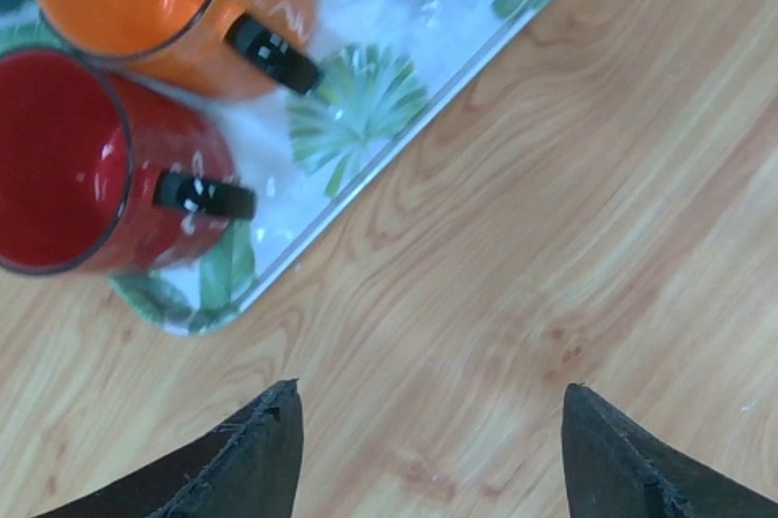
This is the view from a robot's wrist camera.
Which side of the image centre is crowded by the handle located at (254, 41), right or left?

Left

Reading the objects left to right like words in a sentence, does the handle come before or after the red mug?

After

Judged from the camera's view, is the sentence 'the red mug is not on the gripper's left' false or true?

False

